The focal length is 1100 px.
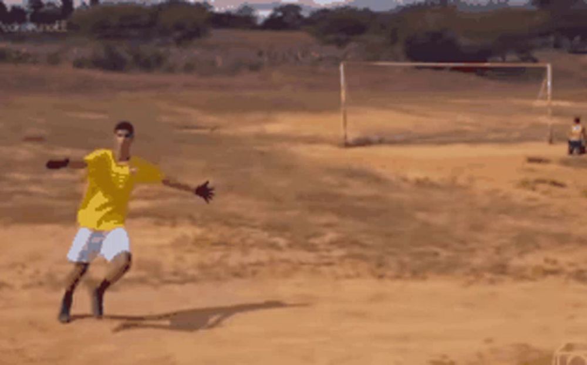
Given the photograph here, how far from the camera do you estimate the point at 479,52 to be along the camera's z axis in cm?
6003

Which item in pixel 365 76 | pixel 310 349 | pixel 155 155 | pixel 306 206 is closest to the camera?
pixel 310 349

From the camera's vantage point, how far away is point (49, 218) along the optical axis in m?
15.3

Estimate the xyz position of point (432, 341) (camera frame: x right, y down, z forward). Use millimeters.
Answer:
(1048, 1204, 8312)

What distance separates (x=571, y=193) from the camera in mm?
18047

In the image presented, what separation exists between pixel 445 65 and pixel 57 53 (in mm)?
31111

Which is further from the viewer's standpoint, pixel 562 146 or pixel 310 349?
pixel 562 146

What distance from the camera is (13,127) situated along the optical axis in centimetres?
2630

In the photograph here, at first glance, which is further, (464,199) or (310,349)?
(464,199)

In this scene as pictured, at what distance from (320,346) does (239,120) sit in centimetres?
2463

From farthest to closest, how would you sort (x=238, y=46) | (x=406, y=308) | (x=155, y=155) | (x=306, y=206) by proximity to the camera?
(x=238, y=46) → (x=155, y=155) → (x=306, y=206) → (x=406, y=308)

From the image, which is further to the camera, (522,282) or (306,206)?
(306,206)

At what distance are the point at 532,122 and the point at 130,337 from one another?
84.7 feet

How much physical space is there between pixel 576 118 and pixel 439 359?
1594 cm

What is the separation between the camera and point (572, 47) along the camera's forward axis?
70.6 m

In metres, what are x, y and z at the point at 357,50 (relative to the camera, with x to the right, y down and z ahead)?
(3.65, -7.48, 62.47)

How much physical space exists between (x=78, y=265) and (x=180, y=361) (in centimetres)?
157

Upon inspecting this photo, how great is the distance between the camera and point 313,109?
3575cm

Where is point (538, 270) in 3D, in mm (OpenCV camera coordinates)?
(2700, 973, 12125)

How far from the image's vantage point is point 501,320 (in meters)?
9.23

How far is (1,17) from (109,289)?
227 ft

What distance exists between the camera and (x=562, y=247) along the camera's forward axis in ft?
44.4

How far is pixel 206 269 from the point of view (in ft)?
39.3
